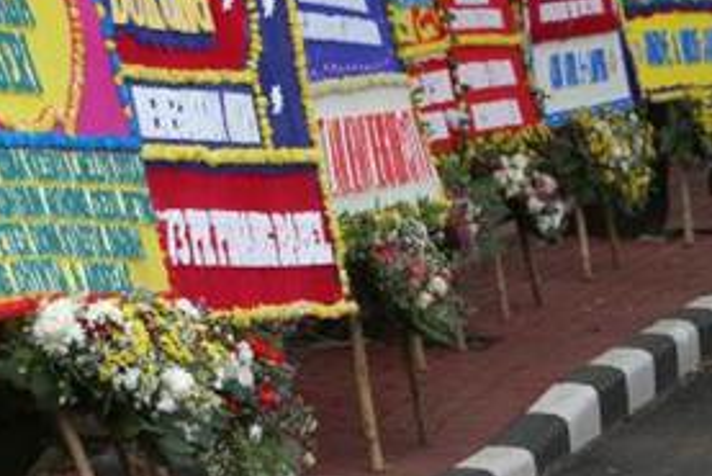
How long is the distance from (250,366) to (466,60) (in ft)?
15.1

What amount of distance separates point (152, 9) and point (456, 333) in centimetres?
180

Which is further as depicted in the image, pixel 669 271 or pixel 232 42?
pixel 669 271

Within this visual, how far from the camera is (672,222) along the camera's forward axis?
665 inches

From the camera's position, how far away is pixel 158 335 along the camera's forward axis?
24.9 ft

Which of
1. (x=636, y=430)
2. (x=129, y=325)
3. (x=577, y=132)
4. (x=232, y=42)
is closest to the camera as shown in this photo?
(x=129, y=325)

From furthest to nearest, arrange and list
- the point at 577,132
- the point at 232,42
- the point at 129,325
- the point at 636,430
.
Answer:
the point at 577,132 → the point at 636,430 → the point at 232,42 → the point at 129,325

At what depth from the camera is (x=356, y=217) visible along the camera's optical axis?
957cm

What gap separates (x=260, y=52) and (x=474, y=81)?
353cm

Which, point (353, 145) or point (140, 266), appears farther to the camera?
point (353, 145)

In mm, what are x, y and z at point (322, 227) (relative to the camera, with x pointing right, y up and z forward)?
(-93, 29, 9116)

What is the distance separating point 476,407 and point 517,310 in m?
2.54

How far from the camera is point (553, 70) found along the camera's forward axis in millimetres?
13717

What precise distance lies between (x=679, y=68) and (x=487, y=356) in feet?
13.2

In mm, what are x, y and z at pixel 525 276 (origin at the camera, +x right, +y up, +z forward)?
(739, -168, 14184)

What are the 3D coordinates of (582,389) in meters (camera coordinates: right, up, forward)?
(0.74, -0.50, 10.70)

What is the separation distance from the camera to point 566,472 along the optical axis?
9.84 m

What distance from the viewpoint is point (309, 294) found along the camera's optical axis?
897cm

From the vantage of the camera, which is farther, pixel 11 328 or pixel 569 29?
pixel 569 29

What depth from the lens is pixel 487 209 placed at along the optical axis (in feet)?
38.3

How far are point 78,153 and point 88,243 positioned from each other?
0.22 meters

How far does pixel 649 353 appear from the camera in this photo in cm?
1164

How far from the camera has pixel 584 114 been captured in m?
13.8
